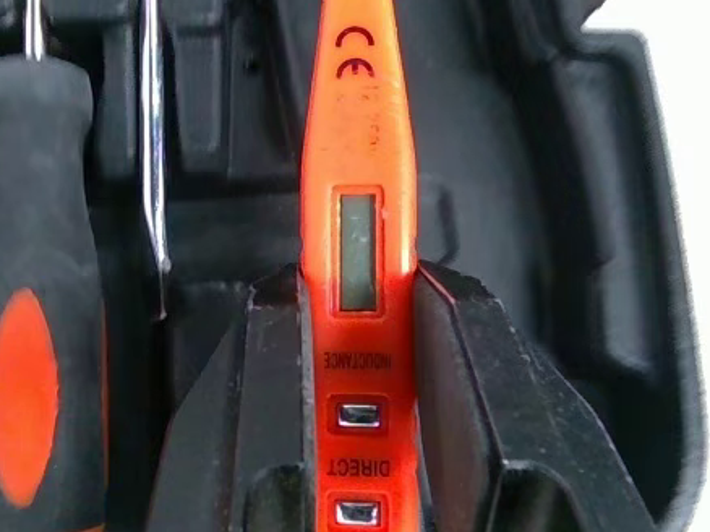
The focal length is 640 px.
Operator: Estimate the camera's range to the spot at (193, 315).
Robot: About 11.9 cm.
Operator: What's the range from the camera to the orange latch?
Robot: I can't spot any orange latch.
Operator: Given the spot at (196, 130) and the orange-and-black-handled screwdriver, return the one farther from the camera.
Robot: The spot at (196, 130) lies farther out.
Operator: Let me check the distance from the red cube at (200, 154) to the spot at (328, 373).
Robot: I can't see the red cube here.
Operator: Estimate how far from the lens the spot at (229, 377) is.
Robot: 7.0 cm or so.
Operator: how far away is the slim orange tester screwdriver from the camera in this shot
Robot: 9.1 cm.
